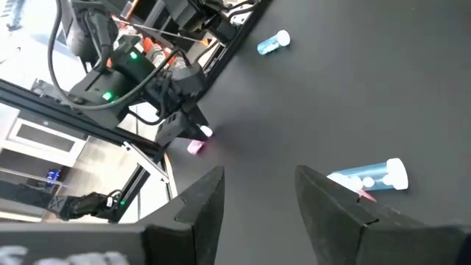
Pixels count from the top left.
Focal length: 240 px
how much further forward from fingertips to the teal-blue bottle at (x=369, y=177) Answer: 9.4 cm
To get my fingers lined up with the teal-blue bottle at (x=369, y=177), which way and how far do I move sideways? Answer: Right: 11.2 cm
